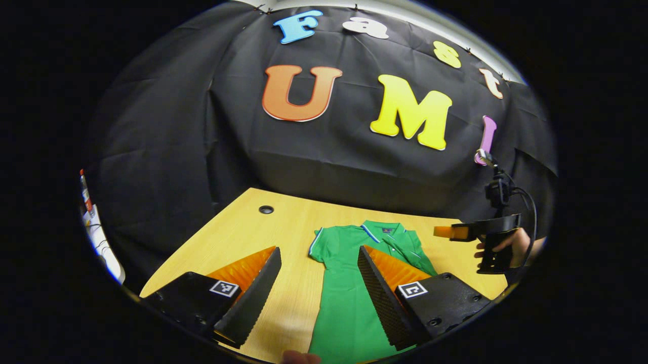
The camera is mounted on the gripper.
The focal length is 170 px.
Query: What's the camera's distance to the point at 215,174? Tell me briefly.
Result: 0.632 m from the camera.
Query: What's the camera's distance to the point at 406,229? Tell me briefly.
Result: 0.538 m from the camera.
Query: What's the camera's distance to the point at 260,76? Tell me briefly.
Result: 0.516 m from the camera.
Query: What's the camera's distance to the point at 308,164? Tell me briefly.
Result: 0.623 m from the camera.
Query: What's the camera's distance to the point at 332,209? Tell me briefly.
Result: 0.623 m from the camera.
Query: What's the camera's distance to the point at 426,226? Tell me briefly.
Result: 0.565 m from the camera.
